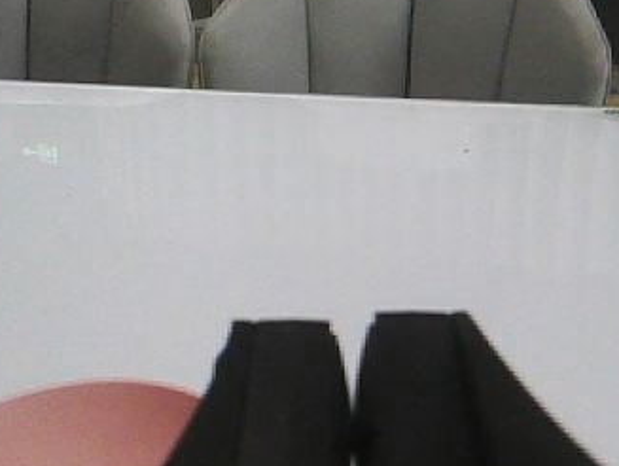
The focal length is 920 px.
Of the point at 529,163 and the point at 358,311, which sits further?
the point at 529,163

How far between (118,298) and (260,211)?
5.46 inches

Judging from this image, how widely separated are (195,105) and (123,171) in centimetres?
16.5

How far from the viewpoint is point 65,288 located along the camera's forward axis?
1.814 ft

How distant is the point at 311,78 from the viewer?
1.137m

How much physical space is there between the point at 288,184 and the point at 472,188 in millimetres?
136

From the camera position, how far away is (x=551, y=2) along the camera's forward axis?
101.4cm

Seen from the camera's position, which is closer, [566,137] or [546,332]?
[546,332]

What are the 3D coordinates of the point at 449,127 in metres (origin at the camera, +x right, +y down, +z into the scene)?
(0.121, -0.091, 0.795)

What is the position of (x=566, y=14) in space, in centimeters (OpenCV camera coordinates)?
(28.4, -24.0, 99.7)

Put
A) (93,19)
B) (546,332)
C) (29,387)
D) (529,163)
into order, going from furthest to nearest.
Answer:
(93,19) > (529,163) > (546,332) > (29,387)

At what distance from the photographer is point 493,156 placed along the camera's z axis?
73.6 centimetres

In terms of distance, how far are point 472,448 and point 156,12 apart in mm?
1048

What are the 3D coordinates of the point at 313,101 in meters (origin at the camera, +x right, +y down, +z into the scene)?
(0.003, -0.124, 0.868)

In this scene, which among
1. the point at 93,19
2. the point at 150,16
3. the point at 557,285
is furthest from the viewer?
the point at 93,19

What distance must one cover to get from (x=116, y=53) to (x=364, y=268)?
26.58 inches

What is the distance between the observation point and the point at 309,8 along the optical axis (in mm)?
1120

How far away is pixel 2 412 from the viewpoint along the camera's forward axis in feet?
1.214

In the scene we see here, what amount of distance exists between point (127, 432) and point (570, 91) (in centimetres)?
74.9

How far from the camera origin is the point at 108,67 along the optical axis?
3.793 ft

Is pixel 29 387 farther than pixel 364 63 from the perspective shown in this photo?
No

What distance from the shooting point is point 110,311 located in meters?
0.531

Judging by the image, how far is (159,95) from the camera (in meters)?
0.881
